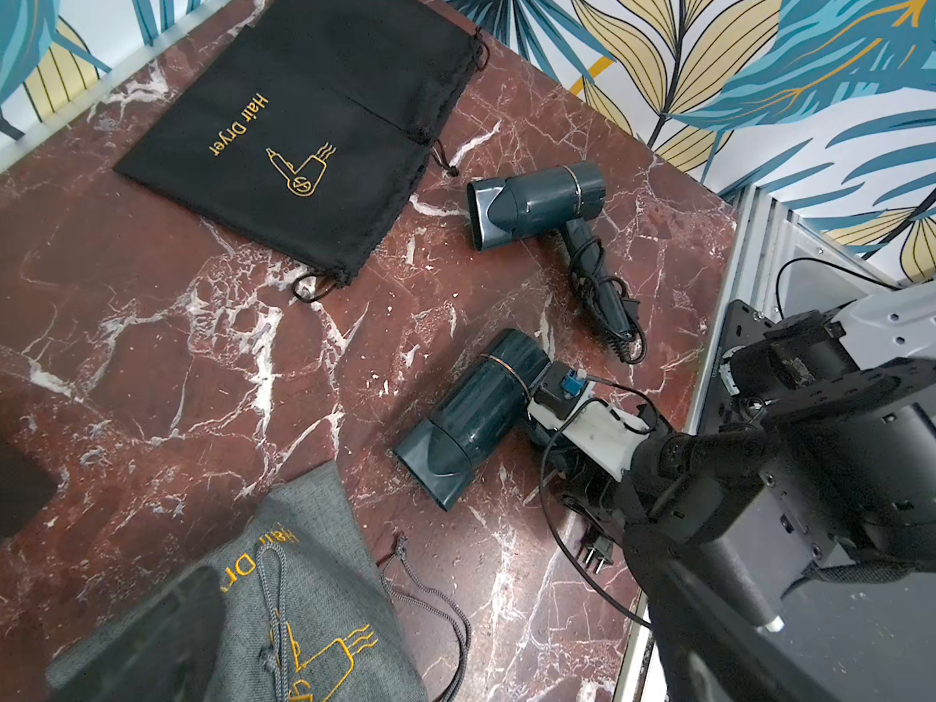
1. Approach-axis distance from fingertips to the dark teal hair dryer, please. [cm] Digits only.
24.0
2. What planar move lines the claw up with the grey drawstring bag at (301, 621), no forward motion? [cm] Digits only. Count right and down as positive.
[-8.9, 20.0]
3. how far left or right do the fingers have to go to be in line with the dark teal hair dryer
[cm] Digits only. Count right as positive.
3.2
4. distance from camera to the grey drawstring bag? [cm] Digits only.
28.8
